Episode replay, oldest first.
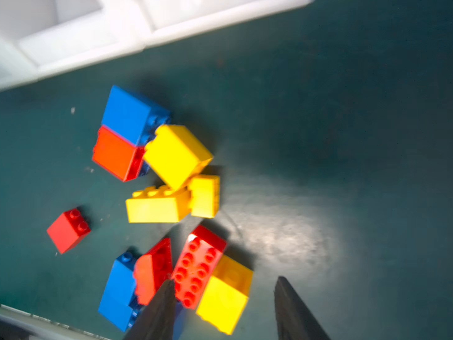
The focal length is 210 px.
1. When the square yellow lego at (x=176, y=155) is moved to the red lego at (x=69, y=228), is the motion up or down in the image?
down
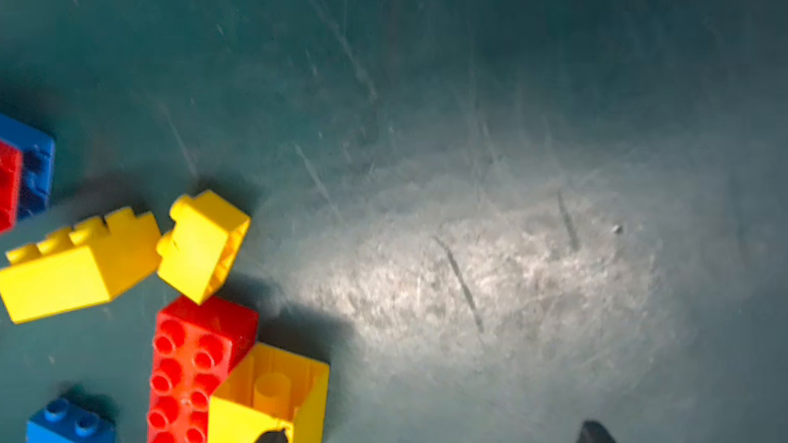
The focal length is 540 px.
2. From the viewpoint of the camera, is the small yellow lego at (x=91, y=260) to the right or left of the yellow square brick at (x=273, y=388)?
left
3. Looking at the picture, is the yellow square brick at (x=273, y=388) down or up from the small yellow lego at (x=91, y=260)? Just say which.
down
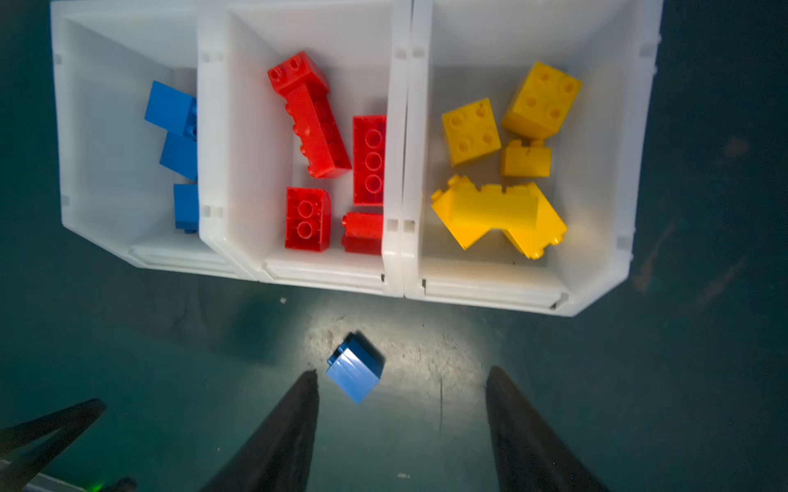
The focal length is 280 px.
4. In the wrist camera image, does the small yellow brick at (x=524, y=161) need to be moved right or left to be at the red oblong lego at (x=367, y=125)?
left
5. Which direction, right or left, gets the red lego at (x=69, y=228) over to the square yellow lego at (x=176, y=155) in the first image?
right
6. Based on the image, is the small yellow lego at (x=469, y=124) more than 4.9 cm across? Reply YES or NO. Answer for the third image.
NO.
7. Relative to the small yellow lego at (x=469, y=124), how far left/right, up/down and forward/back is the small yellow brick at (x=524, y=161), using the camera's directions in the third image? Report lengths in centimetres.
4.5 right, 1.9 down, 1.8 forward
